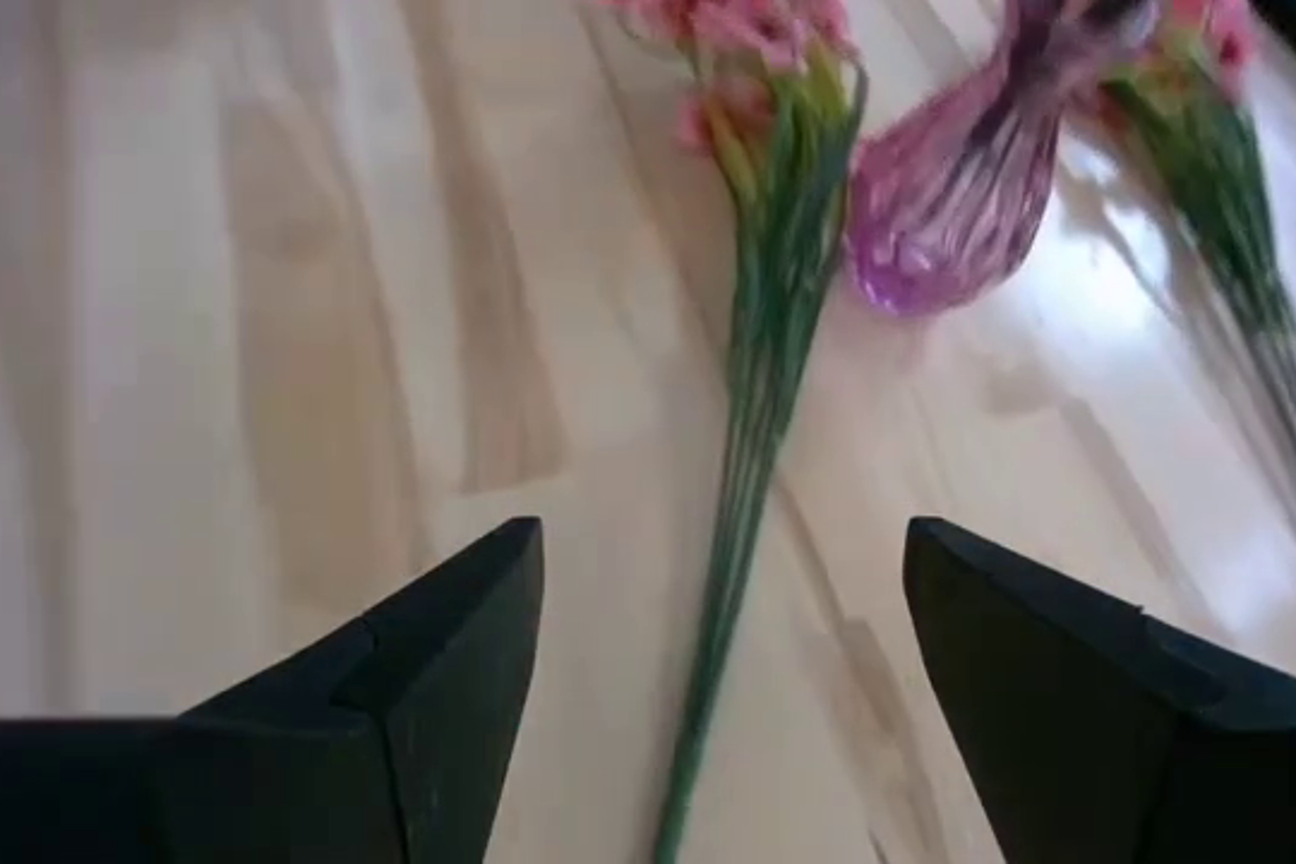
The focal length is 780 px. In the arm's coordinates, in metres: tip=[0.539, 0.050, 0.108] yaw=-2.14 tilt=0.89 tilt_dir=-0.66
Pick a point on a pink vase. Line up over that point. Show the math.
Pink vase: at (954, 171)
Spot straight below the gripper: (667, 701)
Gap right in the picture ≈ 0.077 m
Gap up in the picture ≈ 0.139 m
Picture right, in the arm's axes = (cos(yaw), sin(yaw)) = (cos(-2.14), sin(-2.14)) = (-0.539, -0.842)
Picture up, in the arm's axes = (-sin(yaw), cos(yaw)) = (0.842, -0.539)
Move = gap right * picture right + gap up * picture up = 0.077 * (-0.539, -0.842) + 0.139 * (0.842, -0.539) = (0.076, -0.140) m
Target = tip + move = (0.539, 0.050) + (0.076, -0.140) = (0.615, -0.090) m
Distance to move = sqrt(0.076^2 + (-0.140)^2) = 0.159 m
Already lined up (within 0.02 m)? 0.159 >= 0.02, so no
